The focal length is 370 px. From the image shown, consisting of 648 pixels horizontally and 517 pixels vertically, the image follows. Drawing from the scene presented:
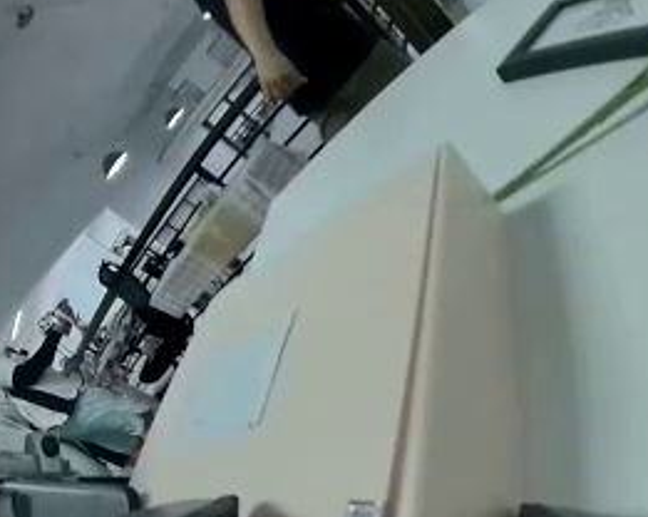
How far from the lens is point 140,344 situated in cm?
295.4

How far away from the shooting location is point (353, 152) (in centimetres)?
50.3

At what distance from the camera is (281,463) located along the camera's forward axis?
0.092m

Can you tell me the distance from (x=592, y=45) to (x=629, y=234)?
15.8 centimetres

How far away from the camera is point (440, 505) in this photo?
62 millimetres

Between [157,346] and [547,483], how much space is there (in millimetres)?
3085

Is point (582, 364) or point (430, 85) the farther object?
point (430, 85)

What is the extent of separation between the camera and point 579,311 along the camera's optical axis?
0.115 m

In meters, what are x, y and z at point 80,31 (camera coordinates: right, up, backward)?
(-2.983, 2.812, -3.930)

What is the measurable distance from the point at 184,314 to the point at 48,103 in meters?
3.989

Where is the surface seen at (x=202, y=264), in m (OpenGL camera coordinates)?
(-0.708, -0.027, -2.150)

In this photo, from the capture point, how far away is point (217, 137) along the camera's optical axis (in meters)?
2.443

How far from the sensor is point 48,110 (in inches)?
173.84

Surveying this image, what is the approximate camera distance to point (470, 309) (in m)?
0.099

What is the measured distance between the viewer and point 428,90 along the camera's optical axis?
42.5 centimetres

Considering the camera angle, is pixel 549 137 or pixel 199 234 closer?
pixel 549 137

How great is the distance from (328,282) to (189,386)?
83 mm

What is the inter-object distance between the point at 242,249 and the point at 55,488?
6.374 feet

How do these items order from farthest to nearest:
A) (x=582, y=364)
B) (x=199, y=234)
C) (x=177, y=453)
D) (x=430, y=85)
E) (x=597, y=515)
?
(x=199, y=234), (x=430, y=85), (x=177, y=453), (x=582, y=364), (x=597, y=515)

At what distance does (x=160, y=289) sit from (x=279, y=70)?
5.799 ft

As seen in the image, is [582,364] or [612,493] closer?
[612,493]

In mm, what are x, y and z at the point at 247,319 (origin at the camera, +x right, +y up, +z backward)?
(-31, -24, -148)

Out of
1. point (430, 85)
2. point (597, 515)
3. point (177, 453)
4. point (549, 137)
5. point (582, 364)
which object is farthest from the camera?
point (430, 85)
